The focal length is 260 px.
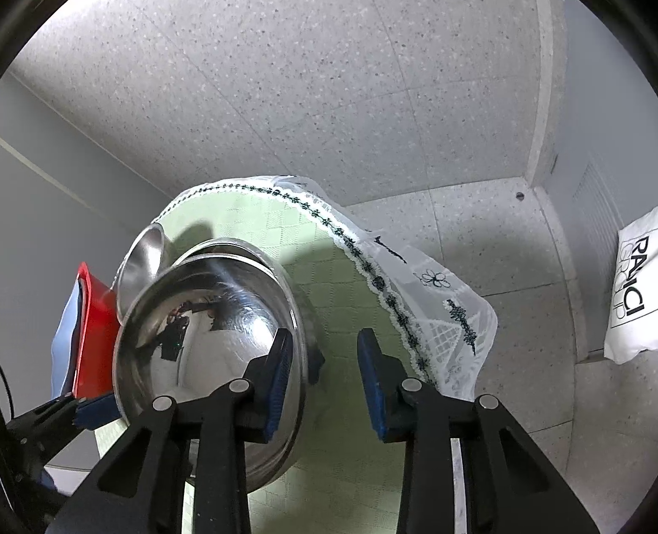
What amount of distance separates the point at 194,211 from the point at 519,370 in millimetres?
1179

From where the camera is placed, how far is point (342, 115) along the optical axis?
2.819 ft

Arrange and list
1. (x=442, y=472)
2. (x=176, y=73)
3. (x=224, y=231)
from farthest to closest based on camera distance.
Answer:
(x=176, y=73)
(x=224, y=231)
(x=442, y=472)

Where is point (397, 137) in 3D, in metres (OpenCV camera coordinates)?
(0.283, -0.528, 0.950)

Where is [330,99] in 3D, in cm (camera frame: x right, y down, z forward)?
(0.9, -59.9, 79.6)

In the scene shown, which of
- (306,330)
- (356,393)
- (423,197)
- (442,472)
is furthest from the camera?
(423,197)

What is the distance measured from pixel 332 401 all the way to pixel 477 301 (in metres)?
0.124

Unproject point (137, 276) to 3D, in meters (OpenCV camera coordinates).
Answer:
(-0.226, 0.011, 0.248)

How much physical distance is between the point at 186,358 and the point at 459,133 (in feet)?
3.784

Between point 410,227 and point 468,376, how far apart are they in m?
1.135

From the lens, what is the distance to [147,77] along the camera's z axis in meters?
0.586

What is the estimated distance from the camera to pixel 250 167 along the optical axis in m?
1.125

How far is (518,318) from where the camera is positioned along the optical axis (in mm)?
864

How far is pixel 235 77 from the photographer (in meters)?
0.683

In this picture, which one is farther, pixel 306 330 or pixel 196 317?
pixel 196 317

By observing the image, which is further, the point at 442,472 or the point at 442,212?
the point at 442,212

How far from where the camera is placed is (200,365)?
144 millimetres

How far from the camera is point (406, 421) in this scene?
6.5cm

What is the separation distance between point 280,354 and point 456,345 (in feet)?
0.336

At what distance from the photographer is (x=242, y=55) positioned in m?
0.603

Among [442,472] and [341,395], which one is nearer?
[442,472]

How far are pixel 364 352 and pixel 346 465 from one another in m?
0.089

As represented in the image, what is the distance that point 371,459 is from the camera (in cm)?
12.0
